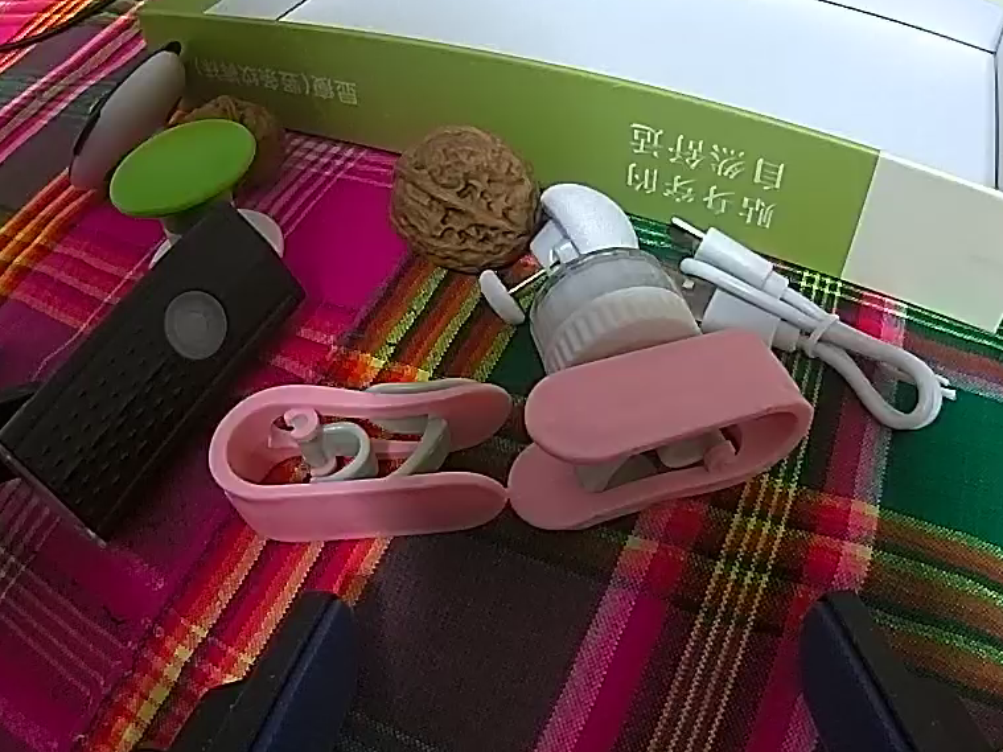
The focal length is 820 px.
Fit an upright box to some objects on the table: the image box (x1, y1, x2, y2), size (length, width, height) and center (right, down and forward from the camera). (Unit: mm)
- pink clip: [509, 330, 813, 530], [49, 18, 25], [25, 10, 129] mm
- pink clip: [209, 379, 513, 542], [48, 23, 17], [-23, 15, 135] mm

